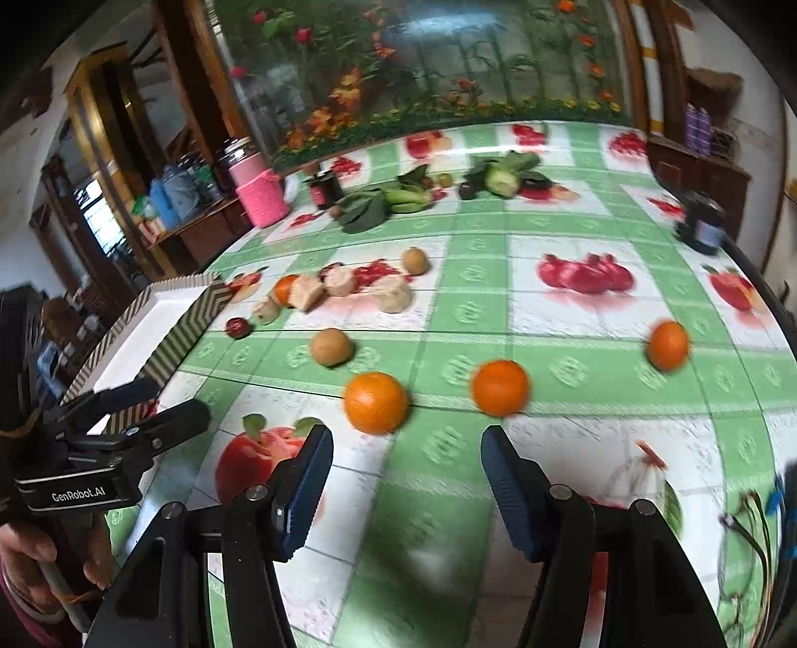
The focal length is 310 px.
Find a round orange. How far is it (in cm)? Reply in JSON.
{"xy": [374, 399], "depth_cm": 15.4}
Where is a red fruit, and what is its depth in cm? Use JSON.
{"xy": [621, 279], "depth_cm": 20.4}
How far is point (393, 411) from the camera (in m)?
0.156
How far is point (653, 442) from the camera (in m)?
0.118
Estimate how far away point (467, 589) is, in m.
0.103
